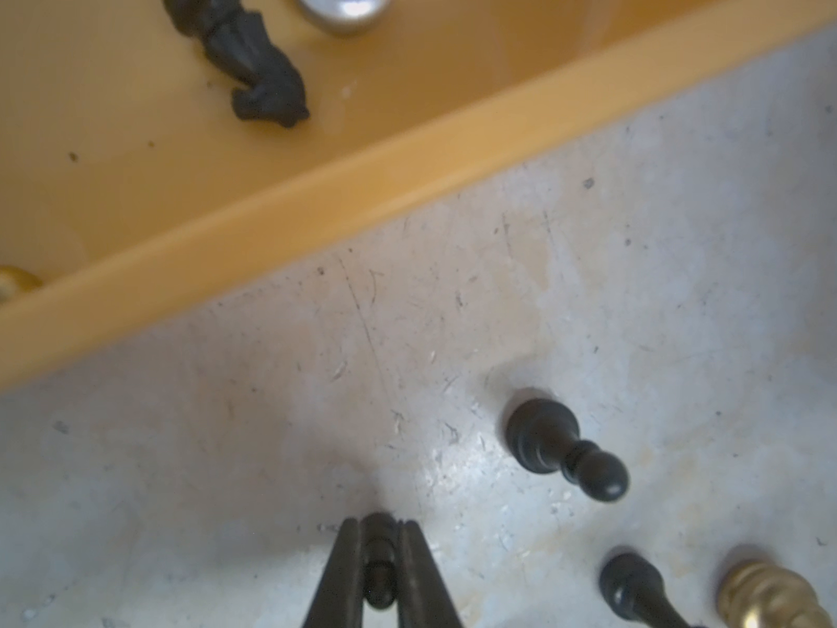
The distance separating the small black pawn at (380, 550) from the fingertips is 0.6cm.
